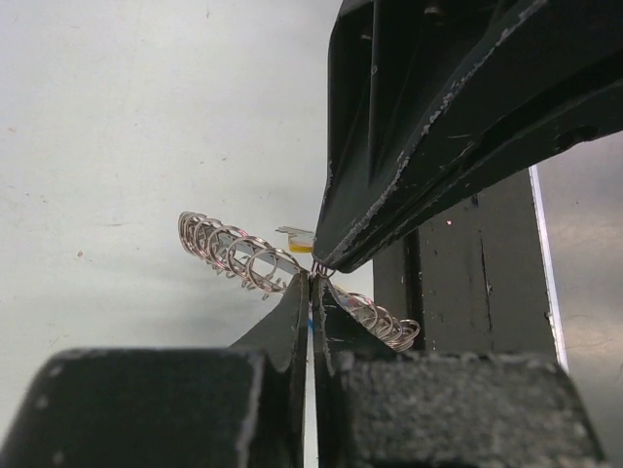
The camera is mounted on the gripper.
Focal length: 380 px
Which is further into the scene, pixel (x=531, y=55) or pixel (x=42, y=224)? pixel (x=42, y=224)
